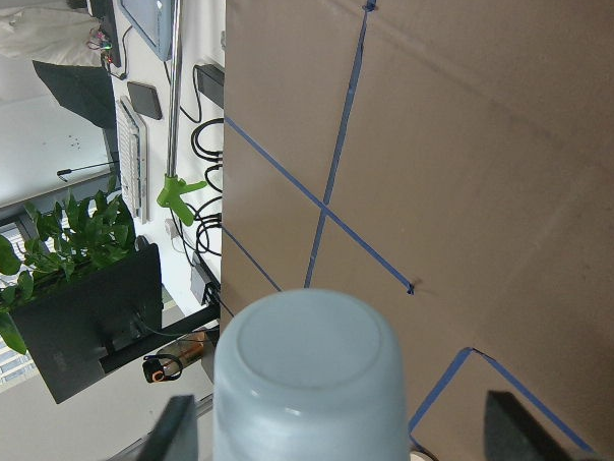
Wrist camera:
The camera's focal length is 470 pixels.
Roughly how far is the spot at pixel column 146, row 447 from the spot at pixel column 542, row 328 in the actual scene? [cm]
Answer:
40.0
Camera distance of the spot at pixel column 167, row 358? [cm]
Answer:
138.9
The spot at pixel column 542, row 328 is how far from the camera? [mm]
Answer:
425
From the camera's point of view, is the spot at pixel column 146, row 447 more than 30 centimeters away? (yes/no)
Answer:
no
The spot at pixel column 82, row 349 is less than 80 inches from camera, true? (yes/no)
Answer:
yes
